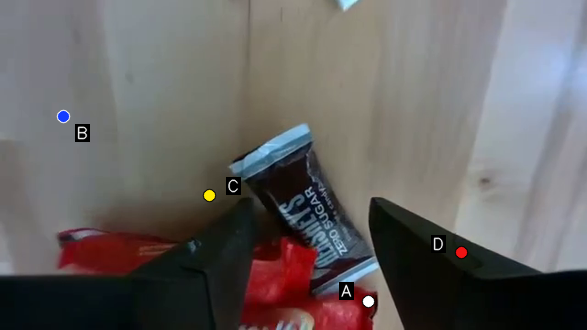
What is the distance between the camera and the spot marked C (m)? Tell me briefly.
I'd estimate 0.114 meters.
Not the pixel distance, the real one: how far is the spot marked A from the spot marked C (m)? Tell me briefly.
It comes to 0.081 meters.
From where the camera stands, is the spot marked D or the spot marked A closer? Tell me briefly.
The spot marked D is nearer the lens.
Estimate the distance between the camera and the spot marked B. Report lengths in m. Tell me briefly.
It's about 0.100 meters away.
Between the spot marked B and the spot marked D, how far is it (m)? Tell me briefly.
About 0.125 meters, straight-line.
